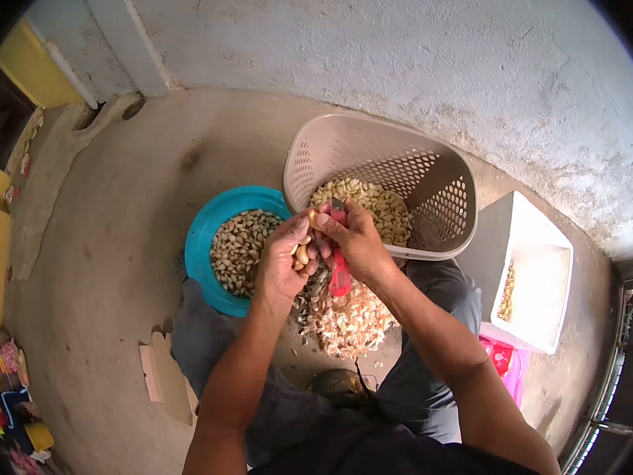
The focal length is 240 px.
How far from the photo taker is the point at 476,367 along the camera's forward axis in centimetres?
26.5

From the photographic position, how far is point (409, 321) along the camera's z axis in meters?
0.327

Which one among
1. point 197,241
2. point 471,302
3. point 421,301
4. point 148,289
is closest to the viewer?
point 421,301

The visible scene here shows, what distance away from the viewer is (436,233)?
2.134 feet

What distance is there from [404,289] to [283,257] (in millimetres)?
181

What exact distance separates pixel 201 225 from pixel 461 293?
28.96 inches

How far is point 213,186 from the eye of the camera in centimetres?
94.6

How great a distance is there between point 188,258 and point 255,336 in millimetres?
503

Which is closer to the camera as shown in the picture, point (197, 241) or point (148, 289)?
point (197, 241)

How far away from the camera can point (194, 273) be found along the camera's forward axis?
709mm

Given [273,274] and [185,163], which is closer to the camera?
[273,274]

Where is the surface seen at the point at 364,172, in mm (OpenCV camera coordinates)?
(160, -216, 775)

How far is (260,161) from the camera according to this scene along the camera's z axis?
963 mm

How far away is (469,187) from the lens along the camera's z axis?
51.1 centimetres

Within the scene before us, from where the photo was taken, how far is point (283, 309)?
36.0cm

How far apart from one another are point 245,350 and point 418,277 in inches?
18.01

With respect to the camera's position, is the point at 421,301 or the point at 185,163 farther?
the point at 185,163

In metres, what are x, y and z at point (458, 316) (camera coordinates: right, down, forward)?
(0.249, 0.135, 0.355)

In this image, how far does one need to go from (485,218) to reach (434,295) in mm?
483

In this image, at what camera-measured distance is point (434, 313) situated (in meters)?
0.313

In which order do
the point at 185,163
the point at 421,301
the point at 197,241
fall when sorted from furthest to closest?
the point at 185,163 > the point at 197,241 > the point at 421,301

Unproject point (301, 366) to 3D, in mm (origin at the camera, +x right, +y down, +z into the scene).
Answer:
(-53, 467, 789)

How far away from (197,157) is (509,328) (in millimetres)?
1334
